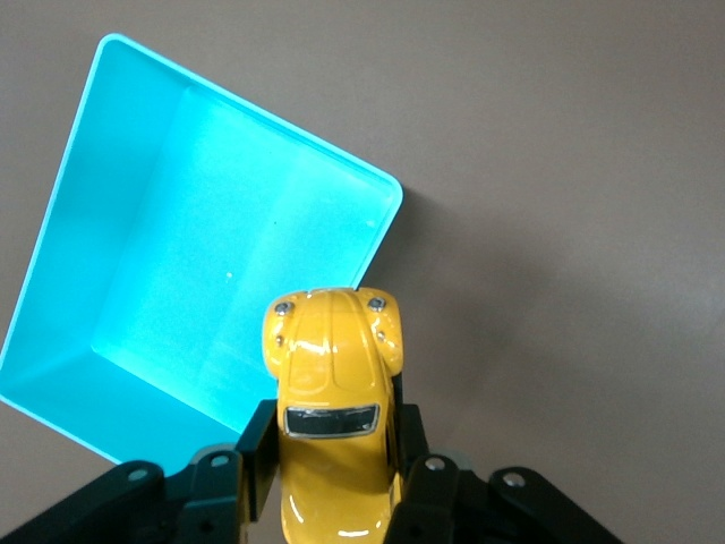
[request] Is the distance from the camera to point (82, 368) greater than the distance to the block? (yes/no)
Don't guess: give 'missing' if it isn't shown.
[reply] missing
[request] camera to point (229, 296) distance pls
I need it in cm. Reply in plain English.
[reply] The distance between the lens and point (229, 296) is 43.9 centimetres.
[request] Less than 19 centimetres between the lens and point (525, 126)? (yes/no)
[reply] no
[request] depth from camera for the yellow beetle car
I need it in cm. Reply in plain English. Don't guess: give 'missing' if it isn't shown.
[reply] The yellow beetle car lies at roughly 14.1 centimetres from the camera.
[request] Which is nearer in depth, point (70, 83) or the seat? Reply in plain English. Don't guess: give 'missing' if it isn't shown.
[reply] missing
